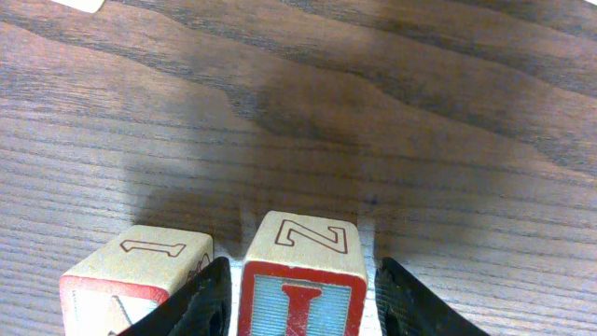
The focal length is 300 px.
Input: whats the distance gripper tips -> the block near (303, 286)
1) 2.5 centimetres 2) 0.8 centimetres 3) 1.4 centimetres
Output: 1
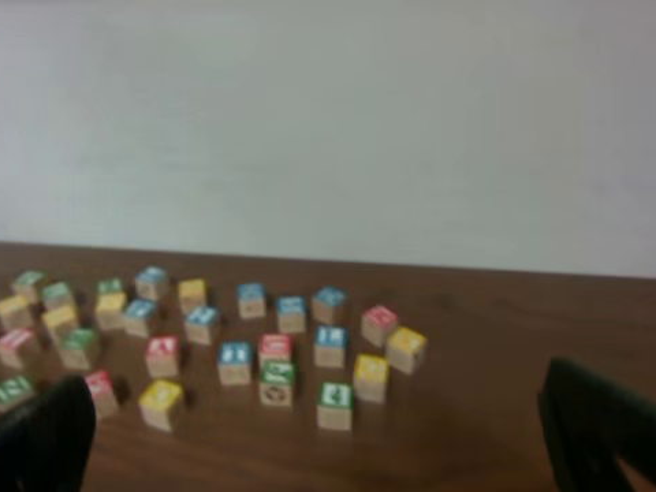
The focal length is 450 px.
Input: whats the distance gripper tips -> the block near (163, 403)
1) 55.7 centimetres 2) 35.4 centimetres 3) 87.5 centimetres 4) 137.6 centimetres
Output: 2
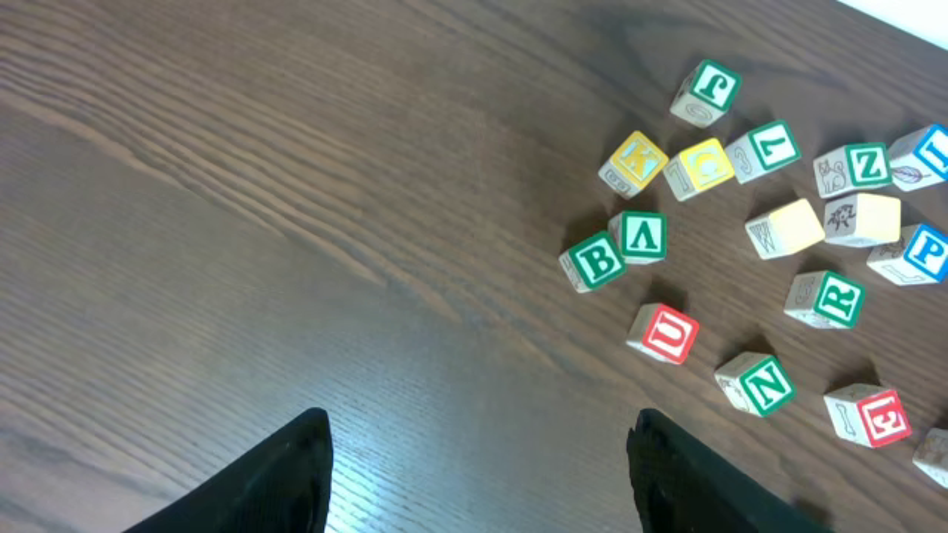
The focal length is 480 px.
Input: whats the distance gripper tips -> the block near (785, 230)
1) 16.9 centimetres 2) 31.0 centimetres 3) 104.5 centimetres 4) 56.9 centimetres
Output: 2
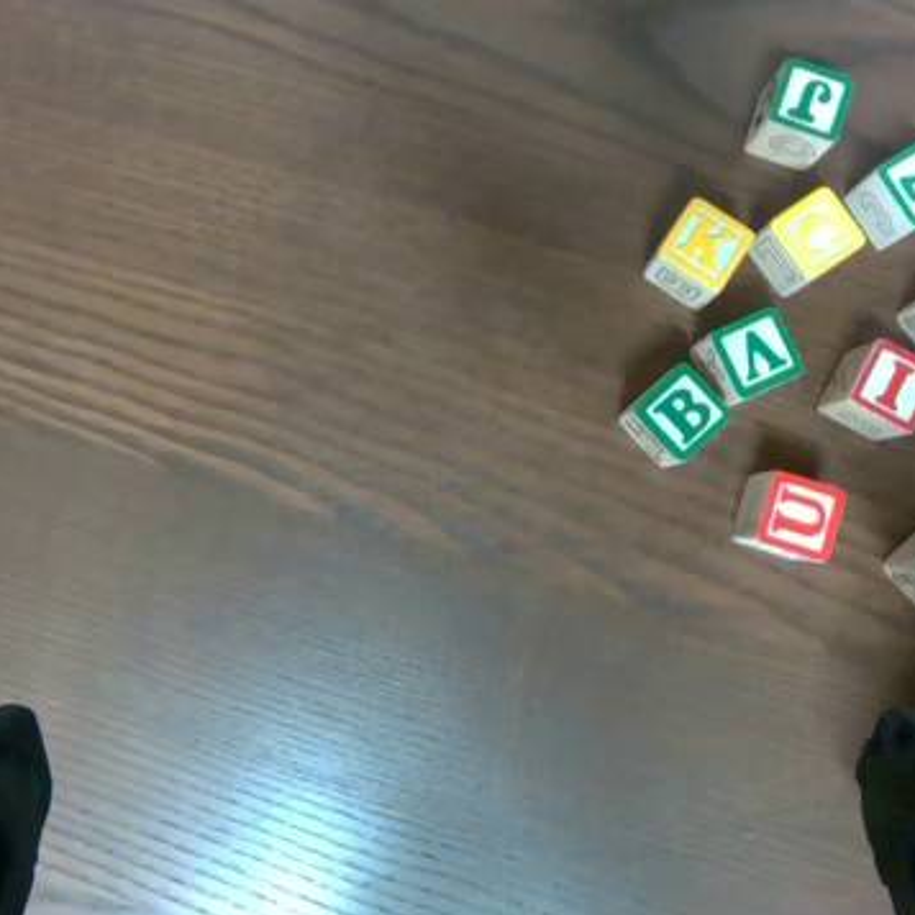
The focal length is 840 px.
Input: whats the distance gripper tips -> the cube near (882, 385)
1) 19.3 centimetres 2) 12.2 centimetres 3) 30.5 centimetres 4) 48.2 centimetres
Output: 3
